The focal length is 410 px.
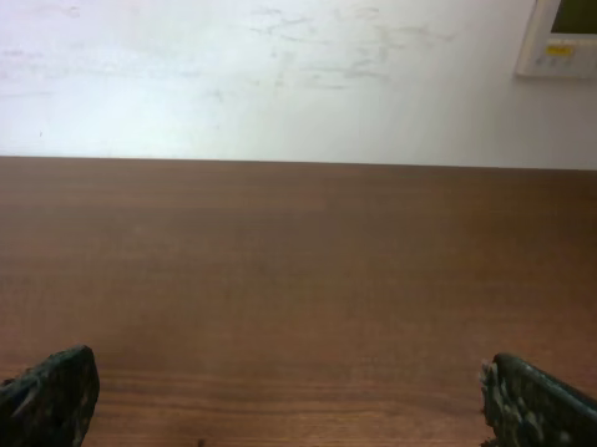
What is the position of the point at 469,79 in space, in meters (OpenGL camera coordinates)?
(0.242, 0.205, -0.572)

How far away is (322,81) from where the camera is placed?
1.865 feet

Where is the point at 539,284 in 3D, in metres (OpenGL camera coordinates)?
(0.236, -0.060, -0.397)

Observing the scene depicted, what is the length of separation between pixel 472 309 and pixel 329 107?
1.153ft

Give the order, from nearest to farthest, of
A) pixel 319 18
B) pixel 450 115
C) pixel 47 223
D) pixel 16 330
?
pixel 16 330 < pixel 47 223 < pixel 319 18 < pixel 450 115

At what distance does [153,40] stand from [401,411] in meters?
0.524

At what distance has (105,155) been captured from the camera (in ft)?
2.025

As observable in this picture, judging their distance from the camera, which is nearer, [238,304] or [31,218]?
[238,304]

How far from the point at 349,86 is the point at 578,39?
0.309m

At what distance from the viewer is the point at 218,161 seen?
2.048 ft

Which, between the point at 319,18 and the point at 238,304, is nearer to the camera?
the point at 238,304

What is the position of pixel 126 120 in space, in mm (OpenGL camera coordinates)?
(-253, 152, -590)

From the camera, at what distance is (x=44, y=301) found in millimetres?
347

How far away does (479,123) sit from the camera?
1.993ft

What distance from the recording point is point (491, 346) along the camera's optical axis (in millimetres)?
326

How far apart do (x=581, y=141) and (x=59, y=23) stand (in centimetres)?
77.2

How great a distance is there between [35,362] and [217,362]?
0.133m

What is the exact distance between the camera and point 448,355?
316 mm

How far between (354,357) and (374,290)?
0.084m

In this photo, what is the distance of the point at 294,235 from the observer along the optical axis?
0.452 metres

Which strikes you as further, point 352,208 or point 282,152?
point 282,152

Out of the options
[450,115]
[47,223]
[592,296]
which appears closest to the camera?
[592,296]

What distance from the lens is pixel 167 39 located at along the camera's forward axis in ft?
1.749
